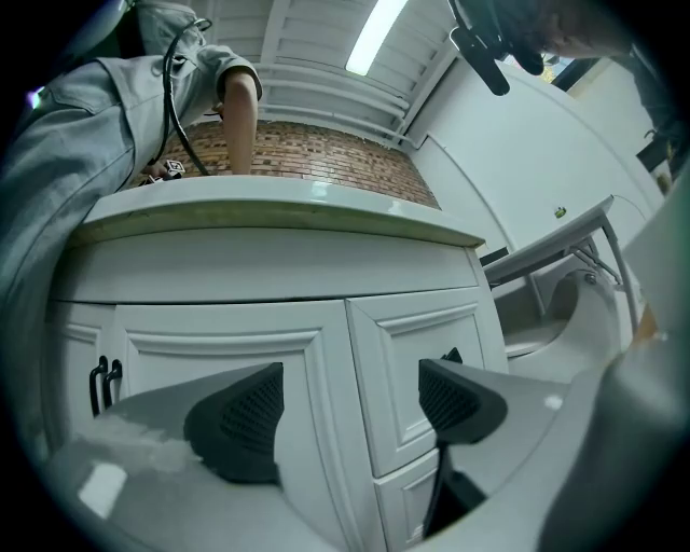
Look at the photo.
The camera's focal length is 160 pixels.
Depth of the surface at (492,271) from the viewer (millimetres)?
467 millimetres, roughly.

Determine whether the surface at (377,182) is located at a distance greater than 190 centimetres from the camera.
No

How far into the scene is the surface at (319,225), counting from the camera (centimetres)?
20.4 centimetres, roughly.

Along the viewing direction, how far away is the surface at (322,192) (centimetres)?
18.5 centimetres, roughly.

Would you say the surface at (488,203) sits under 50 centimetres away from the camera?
No

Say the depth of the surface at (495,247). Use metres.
0.897 metres from the camera.

